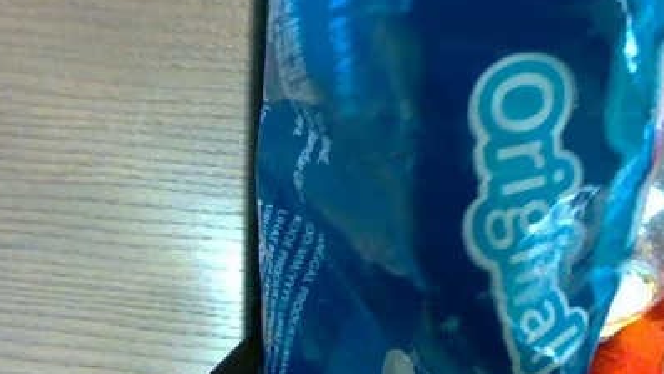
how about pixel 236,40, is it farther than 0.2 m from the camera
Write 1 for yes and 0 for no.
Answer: 0
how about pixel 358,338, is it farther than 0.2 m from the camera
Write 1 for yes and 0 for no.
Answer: 0
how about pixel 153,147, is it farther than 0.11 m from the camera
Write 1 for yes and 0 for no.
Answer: 1
